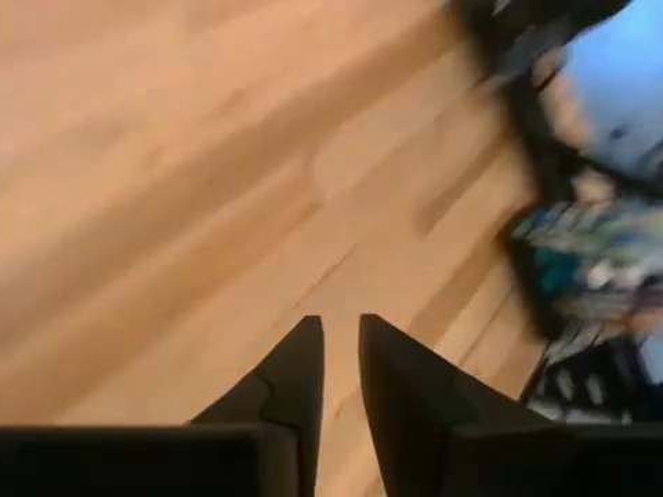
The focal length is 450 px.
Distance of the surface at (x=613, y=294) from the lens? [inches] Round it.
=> About 19 inches
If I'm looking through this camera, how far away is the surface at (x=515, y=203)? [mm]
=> About 546 millimeters
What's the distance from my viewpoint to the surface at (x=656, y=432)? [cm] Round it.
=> About 4 centimeters
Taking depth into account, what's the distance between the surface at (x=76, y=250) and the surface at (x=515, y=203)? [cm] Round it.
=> About 47 centimeters
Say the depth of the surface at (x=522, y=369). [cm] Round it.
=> About 53 centimeters
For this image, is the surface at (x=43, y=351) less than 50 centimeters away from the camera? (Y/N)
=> Y
